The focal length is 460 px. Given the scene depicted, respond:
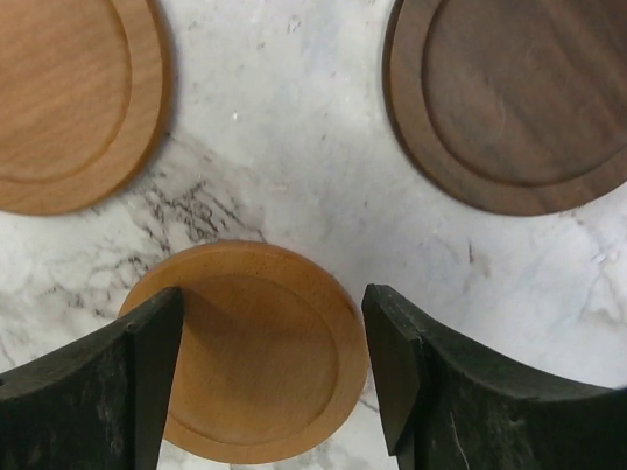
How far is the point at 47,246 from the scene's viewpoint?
0.151m

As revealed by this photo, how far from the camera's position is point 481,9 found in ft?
0.408

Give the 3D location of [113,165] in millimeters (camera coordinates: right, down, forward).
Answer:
(-60, -21, 135)

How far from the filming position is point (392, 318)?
0.368ft

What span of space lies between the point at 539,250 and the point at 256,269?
0.307ft

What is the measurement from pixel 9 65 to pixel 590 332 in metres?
0.207

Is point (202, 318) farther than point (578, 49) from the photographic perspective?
Yes

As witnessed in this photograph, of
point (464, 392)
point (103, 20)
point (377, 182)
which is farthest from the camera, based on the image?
point (377, 182)

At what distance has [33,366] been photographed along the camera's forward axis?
0.270ft

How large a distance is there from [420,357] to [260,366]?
0.082 metres

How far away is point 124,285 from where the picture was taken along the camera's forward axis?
0.514 feet

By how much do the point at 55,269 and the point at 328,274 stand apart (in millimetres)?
94

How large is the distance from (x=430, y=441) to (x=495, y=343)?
3.72 inches

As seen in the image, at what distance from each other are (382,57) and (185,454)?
6.49 inches

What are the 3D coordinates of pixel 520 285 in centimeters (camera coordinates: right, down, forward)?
(7.1, 1.7, 15.9)

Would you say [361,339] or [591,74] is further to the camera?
[361,339]

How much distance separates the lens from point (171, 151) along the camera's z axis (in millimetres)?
141

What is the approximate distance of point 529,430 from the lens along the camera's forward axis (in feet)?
0.169

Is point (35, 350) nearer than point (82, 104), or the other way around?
point (82, 104)

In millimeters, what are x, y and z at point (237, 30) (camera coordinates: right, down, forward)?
(-22, -58, 130)

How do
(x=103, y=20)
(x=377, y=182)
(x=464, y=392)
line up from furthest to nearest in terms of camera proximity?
(x=377, y=182) > (x=103, y=20) > (x=464, y=392)

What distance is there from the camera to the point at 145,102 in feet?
0.424

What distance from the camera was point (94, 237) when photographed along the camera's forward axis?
151mm
